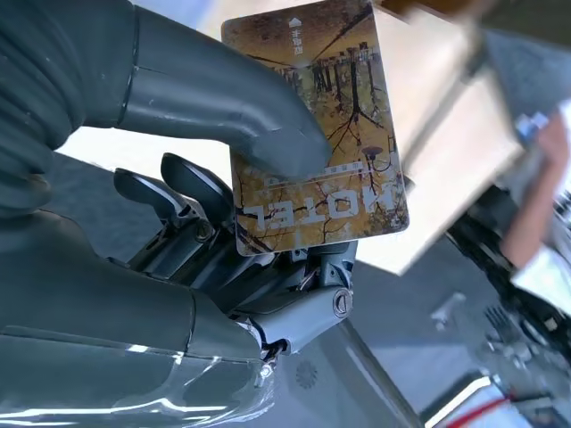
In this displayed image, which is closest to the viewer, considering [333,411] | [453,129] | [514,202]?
[453,129]

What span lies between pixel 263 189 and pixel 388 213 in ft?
0.138

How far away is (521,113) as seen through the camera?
1.546ft

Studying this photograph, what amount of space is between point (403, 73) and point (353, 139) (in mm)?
269

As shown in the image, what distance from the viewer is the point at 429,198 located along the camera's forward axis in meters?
0.519

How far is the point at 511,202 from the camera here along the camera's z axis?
0.834 meters

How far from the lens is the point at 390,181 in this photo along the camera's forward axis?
12.2 cm

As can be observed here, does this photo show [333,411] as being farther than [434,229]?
Yes

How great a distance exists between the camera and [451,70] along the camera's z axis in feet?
1.252

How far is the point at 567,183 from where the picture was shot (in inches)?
30.02

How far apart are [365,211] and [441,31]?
0.984 ft

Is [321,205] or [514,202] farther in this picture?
[514,202]

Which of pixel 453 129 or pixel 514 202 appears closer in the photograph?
pixel 453 129

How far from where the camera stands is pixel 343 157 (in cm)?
12.3

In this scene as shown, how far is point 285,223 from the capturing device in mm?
129

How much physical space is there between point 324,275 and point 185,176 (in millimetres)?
65

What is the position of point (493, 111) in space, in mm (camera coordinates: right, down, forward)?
(267, -132, 471)

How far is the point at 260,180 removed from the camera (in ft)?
0.427

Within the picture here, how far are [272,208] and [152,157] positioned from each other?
0.187 metres

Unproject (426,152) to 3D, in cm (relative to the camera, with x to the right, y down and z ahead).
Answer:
(17.0, -7.4, 45.2)

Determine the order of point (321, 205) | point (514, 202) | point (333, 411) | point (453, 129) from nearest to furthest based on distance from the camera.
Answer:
point (321, 205), point (453, 129), point (514, 202), point (333, 411)

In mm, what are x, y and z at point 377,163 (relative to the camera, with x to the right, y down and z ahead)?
(30, -16, 122)
